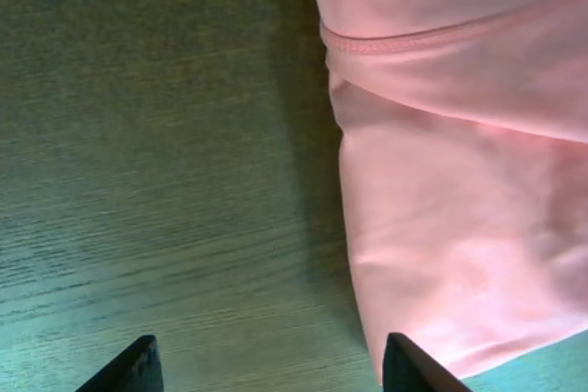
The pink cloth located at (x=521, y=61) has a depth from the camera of 17 centimetres.
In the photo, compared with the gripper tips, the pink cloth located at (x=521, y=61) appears higher.
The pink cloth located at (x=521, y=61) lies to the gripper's right.
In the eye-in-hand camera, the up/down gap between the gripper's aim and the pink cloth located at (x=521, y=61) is 4 centimetres up.
